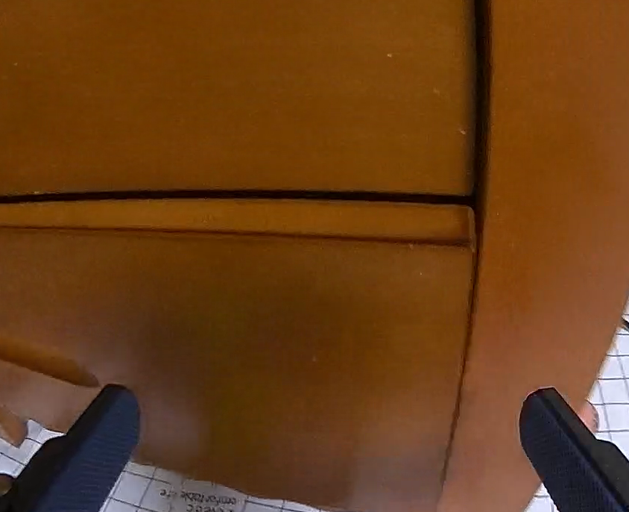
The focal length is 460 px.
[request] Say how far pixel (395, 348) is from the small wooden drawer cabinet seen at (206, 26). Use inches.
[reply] About 4.1 inches.
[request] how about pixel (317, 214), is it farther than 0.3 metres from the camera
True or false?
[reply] False.
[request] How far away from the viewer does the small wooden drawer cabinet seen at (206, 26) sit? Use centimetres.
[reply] About 9.8 centimetres.
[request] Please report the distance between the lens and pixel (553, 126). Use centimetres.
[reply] About 8.6 centimetres.
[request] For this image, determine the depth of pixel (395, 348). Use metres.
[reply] About 0.134 metres.
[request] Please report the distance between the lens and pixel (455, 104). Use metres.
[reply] About 0.095 metres.
